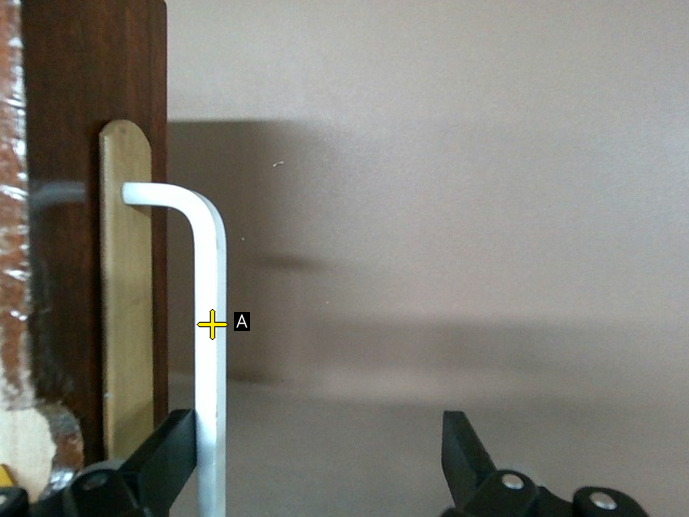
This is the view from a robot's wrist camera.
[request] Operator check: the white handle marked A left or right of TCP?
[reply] left
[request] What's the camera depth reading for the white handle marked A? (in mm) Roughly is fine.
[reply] 140 millimeters
